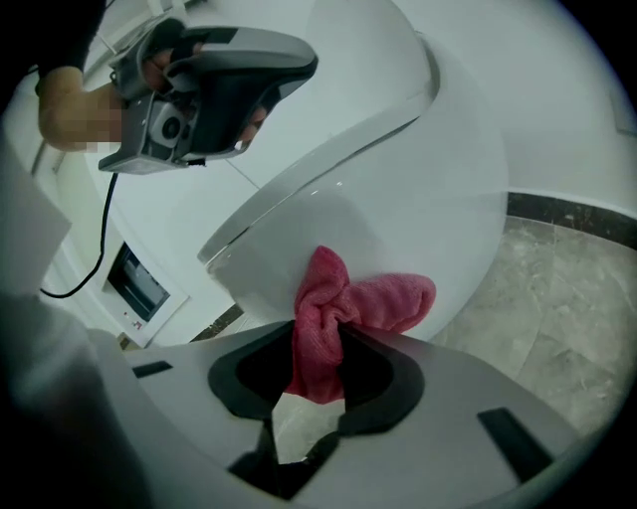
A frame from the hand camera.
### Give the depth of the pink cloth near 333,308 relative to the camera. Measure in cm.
9.4 cm.

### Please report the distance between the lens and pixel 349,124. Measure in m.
0.771 m.

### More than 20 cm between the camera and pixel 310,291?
No.

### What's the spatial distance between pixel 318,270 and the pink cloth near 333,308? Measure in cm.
2.7 cm.

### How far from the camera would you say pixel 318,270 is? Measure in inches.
4.0 in.

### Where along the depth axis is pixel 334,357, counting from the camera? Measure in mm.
76 mm.

